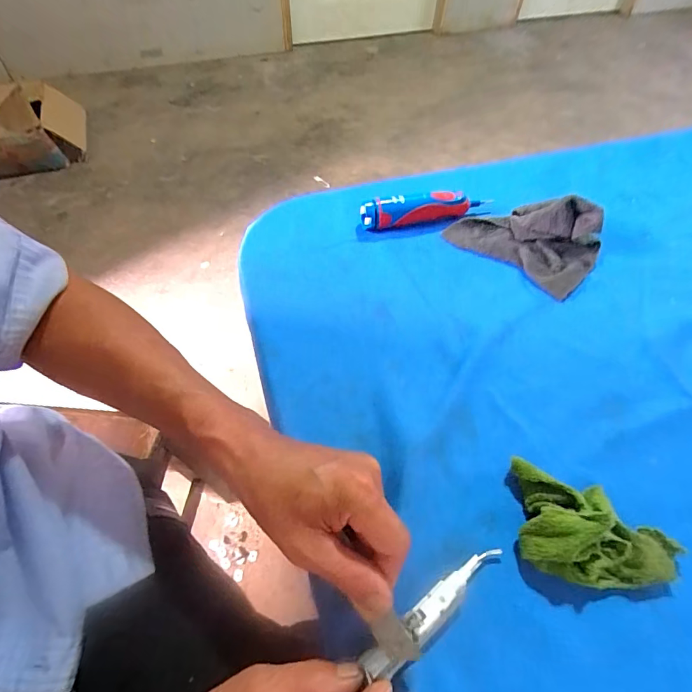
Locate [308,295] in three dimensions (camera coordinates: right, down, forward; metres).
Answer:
(-0.039, -0.053, 0.434)

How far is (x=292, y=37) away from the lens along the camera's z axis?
2.181 meters

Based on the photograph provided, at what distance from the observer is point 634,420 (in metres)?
0.371

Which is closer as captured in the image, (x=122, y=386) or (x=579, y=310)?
(x=122, y=386)

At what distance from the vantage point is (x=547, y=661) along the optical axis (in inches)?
10.87

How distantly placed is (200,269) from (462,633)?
1216mm

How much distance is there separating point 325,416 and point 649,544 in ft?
0.834

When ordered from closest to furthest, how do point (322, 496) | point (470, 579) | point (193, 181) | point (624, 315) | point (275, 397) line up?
point (322, 496) < point (470, 579) < point (275, 397) < point (624, 315) < point (193, 181)

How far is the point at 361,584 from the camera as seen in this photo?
0.255 m

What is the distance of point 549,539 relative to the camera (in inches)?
11.37

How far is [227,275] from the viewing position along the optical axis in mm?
1262

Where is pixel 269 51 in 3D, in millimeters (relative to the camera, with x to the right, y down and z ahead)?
(-414, -1604, 2266)

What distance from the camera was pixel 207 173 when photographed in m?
1.461

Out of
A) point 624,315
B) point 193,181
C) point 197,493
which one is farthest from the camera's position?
point 193,181

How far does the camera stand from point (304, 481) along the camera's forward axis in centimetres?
25.7

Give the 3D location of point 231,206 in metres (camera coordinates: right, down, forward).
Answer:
(-0.392, -0.477, 1.421)

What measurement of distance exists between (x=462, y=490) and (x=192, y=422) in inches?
8.33

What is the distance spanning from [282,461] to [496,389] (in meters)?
0.216

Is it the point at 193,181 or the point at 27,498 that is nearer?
the point at 27,498

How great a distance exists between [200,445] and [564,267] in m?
0.405

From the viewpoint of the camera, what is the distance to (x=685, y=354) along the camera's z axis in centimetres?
40.3

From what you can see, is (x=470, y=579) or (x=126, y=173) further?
(x=126, y=173)

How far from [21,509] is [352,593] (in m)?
0.260
